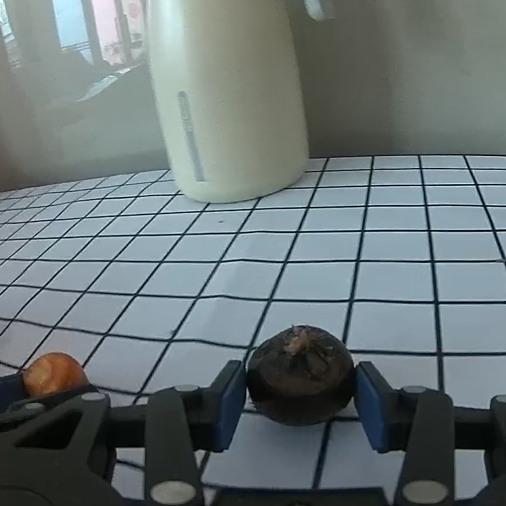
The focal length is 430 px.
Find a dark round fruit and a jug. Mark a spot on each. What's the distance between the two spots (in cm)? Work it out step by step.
Dark round fruit: at (299, 373), depth ≈ 13.0 cm
Jug: at (223, 65), depth ≈ 30.4 cm
Offset in the image plane ≈ 20.1 cm
Depth offset = 30.4 - 13.0 = 17.4 cm
Straight-line distance = √(offset in the image plane² + depth offset²) = √(20.1² + 17.4²) = 26.6 cm
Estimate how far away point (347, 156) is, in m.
0.459
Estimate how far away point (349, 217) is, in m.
0.320
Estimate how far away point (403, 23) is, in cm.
37.2
